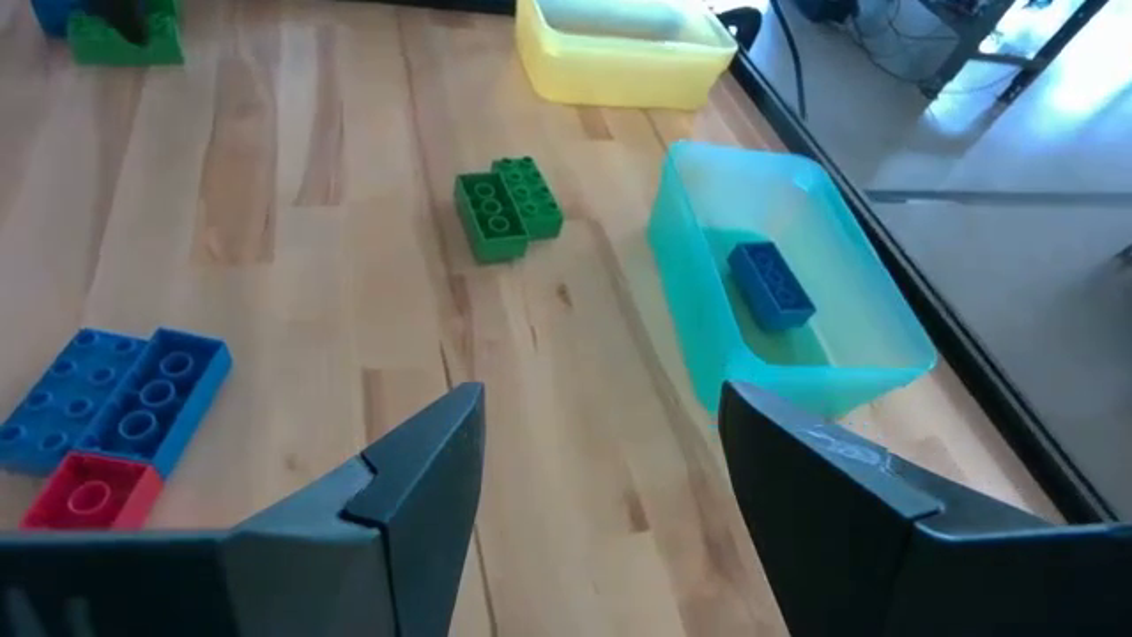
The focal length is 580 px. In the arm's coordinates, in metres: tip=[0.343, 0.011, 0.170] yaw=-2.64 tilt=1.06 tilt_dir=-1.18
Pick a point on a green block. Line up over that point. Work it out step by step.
Green block: pixel (492, 227)
Where the gripper would land: (505, 623)
Offset right in the image ≈ -0.026 m
Offset up in the image ≈ 0.219 m
Image right, in the arm's axes = (cos(yaw), sin(yaw)) = (cos(-2.64), sin(-2.64)) = (-0.877, -0.481)
Image up, in the arm's axes = (-sin(yaw), cos(yaw)) = (0.481, -0.877)
Move = offset right × image right + offset up × image up = -0.026 × (-0.877, -0.481) + 0.219 × (0.481, -0.877) = (0.128, -0.180) m
Goal = tip + move = (0.343, 0.011) + (0.128, -0.180) = (0.471, -0.169) m
Distance to move = √(0.128² + (-0.180)²) = 0.221 m
Lined up before moving (within 0.02 m)? 0.221 ≥ 0.02, so no
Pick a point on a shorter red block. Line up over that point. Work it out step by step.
Shorter red block: pixel (99, 492)
Where the gripper would land: (505, 623)
Offset right in the image ≈ -0.166 m
Offset up in the image ≈ 0.034 m
Image right, in the arm's axes = (cos(yaw), sin(yaw)) = (cos(-2.64), sin(-2.64)) = (-0.877, -0.481)
Image up, in the arm's axes = (-sin(yaw), cos(yaw)) = (0.481, -0.877)
Move = offset right × image right + offset up × image up = -0.166 × (-0.877, -0.481) + 0.034 × (0.481, -0.877) = (0.162, 0.050) m
Goal = tip + move = (0.343, 0.011) + (0.162, 0.050) = (0.505, 0.061) m
Distance to move = √(0.162² + 0.050²) = 0.170 m
Lined up before moving (within 0.02 m)? 0.170 ≥ 0.02, so no
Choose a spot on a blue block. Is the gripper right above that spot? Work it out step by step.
Blue block: pixel (780, 303)
Where the gripper would land: (505, 623)
Offset right in the image ≈ 0.168 m
Offset up in the image ≈ 0.194 m
Image right, in the arm's axes = (cos(yaw), sin(yaw)) = (cos(-2.64), sin(-2.64)) = (-0.877, -0.481)
Image up, in the arm's axes = (-sin(yaw), cos(yaw)) = (0.481, -0.877)
Move = offset right × image right + offset up × image up = 0.168 × (-0.877, -0.481) + 0.194 × (0.481, -0.877) = (-0.054, -0.251) m
Goal = tip + move = (0.343, 0.011) + (-0.054, -0.251) = (0.289, -0.240) m
Distance to move = √((-0.054)² + (-0.251)²) = 0.257 m
Lined up (within 0.02 m)? 0.257 ≥ 0.02, so no
